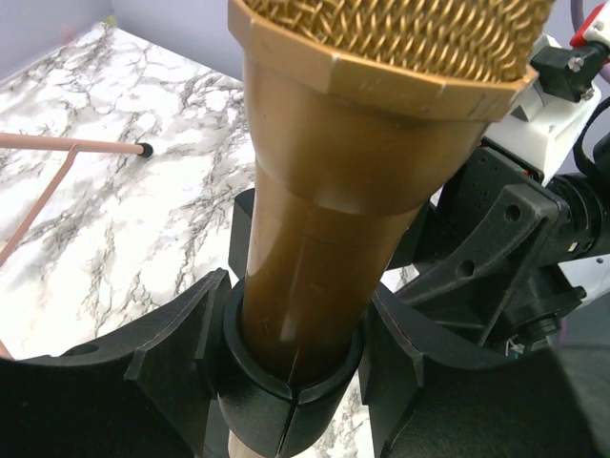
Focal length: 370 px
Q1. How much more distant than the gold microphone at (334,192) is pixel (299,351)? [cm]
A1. About 3.9 cm.

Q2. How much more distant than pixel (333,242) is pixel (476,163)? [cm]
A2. About 11.7 cm.

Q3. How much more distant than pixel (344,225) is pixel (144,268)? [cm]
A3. About 37.3 cm.

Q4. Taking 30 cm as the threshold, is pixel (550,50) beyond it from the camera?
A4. No

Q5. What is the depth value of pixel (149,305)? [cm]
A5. The camera is 42.8 cm from pixel (149,305).

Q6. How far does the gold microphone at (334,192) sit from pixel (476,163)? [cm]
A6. Around 15.6 cm, point to point.

